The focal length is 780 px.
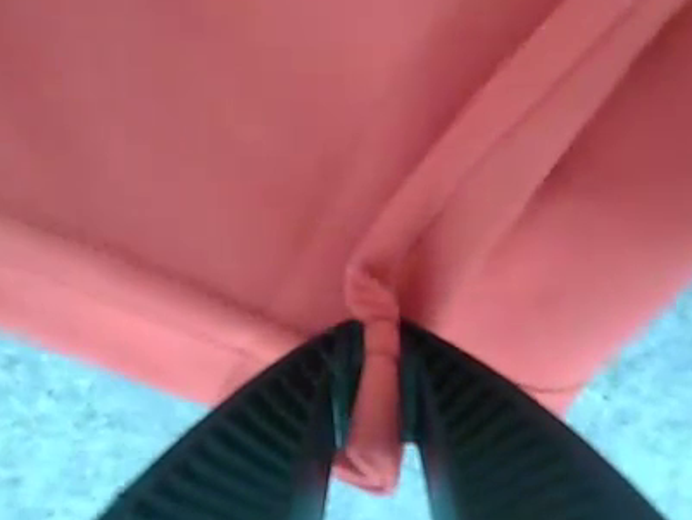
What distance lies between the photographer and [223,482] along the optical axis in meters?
0.097

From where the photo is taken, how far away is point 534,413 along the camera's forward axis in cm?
10.5

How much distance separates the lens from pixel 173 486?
96 mm

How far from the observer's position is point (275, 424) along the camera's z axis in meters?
0.107

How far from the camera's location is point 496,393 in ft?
0.360

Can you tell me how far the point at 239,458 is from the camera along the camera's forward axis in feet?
0.330

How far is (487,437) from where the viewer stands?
0.333 ft
